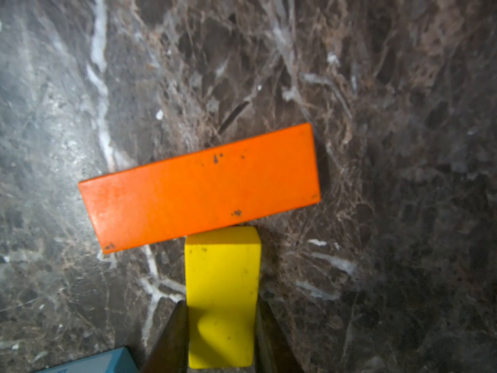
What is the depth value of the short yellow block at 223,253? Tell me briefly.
Somewhere near 3.2 inches.
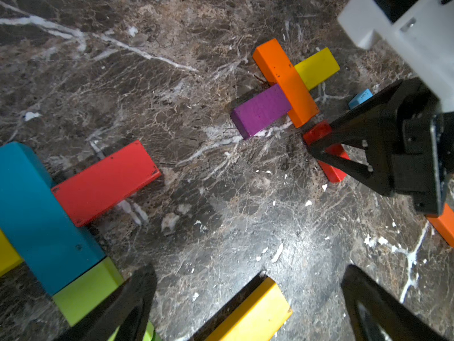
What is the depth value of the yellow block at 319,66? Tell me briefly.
Somewhere near 8.7 inches.
